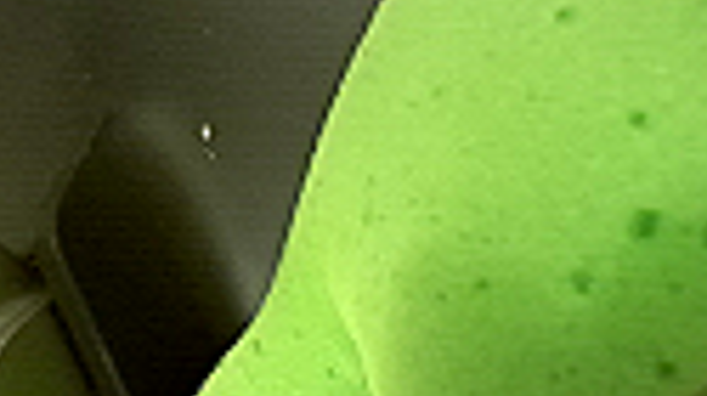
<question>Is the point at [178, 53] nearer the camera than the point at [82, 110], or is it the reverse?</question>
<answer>Should be the point at [178, 53].</answer>
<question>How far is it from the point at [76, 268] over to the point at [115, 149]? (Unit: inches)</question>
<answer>It's about 2 inches.</answer>
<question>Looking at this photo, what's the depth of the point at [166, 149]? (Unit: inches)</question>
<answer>That's 8 inches.</answer>
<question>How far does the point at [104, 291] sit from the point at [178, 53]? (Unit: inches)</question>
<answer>Around 4 inches.</answer>
